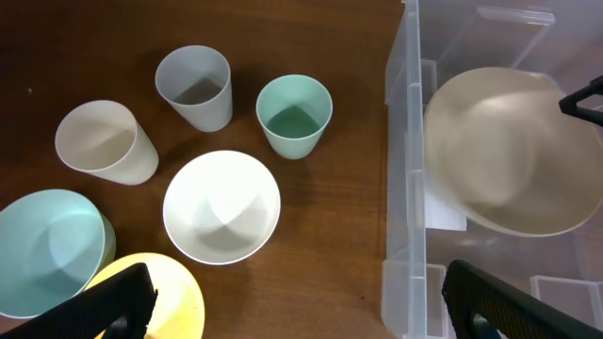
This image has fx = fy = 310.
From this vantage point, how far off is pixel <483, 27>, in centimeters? It's about 36.7 cm away.
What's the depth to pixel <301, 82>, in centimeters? 33.3 cm, roughly.
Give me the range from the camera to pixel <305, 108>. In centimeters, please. Roughly 37.3 cm.
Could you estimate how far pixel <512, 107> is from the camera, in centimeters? It's about 37.9 cm away.
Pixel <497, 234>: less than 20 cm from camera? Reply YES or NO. NO.
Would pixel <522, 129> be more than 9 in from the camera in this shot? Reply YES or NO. YES.
